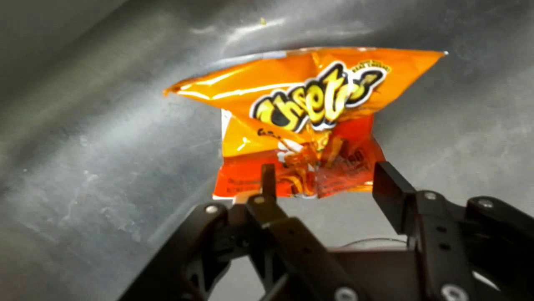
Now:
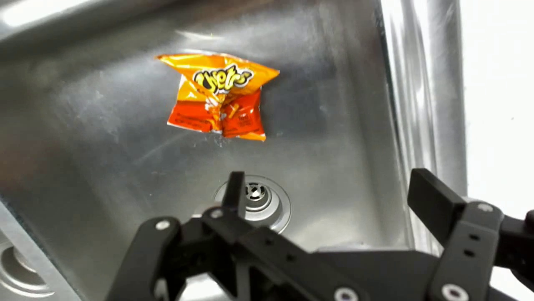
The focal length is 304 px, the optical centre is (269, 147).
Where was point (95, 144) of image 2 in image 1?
[105, 252]
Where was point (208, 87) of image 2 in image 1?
[283, 122]
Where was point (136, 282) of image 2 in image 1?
on the gripper
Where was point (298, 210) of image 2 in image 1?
hidden
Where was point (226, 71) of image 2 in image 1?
[321, 82]
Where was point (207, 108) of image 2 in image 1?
[282, 160]
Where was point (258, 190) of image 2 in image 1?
hidden
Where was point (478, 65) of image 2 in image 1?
out of view
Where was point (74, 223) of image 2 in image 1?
out of view
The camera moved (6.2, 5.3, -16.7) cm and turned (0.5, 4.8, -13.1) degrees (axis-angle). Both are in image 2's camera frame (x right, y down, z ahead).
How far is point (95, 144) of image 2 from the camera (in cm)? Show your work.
Match in image 1: (105, 252)
Lens distortion: small
Corrected for the turn = (105, 252) rotated by (-0.5, -4.8, 13.1) degrees = (49, 216)
Disparity in y = 216 - 144 = 72 px
Pixels from centre = 216 - 147 = 69 px
Depth = (focal length × move down - pixels from centre × move ahead) / disparity = (304 × 5.3 - 69 × (-16.7)) / 72 = (1611.2 - (-1152.3)) / 72 = 2763.5 / 72 = 38.4 cm
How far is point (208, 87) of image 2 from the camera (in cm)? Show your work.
Match in image 1: (283, 122)
Lens distortion: small
Corrected for the turn = (283, 122) rotated by (-0.5, -4.8, 13.1) degrees = (263, 126)
Disparity in x = 263 - 208 = 55 px
Pixels from centre = 263 - 269 = -6 px
Depth = (focal length × move right - pixels from centre × move ahead) / disparity = (304 × 6.2 - (-6) × (-16.7)) / 55 = (1884.8 - 100.2) / 55 = 1784.6 / 55 = 32.4 cm
